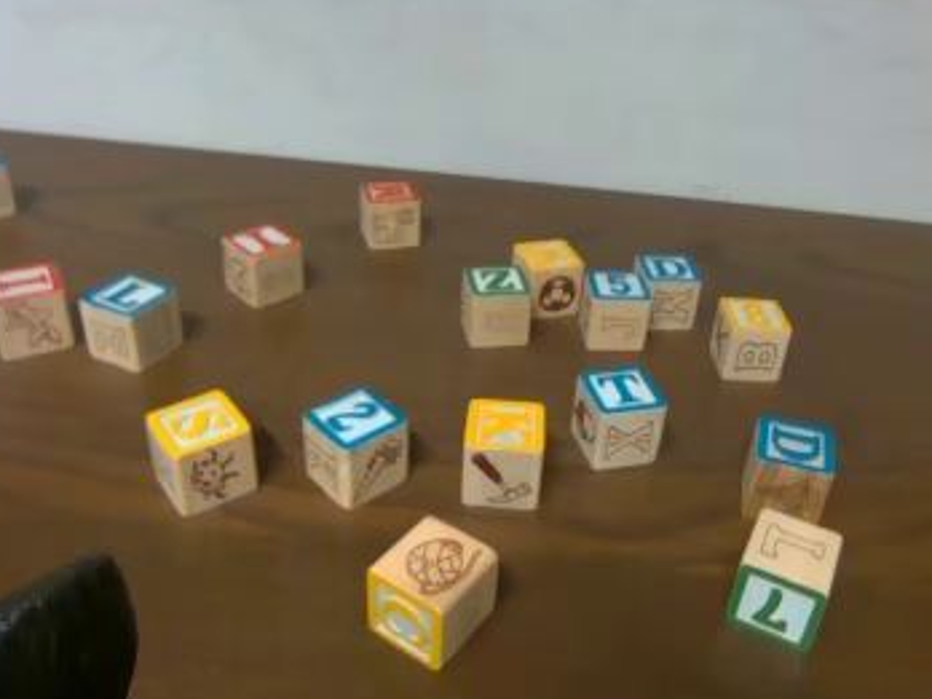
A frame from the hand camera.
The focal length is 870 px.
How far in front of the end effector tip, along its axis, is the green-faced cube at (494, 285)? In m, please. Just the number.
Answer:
0.322
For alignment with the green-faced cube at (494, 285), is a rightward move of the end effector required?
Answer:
no
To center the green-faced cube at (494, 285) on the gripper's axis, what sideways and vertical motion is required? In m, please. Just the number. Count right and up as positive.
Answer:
(-0.034, -0.091)
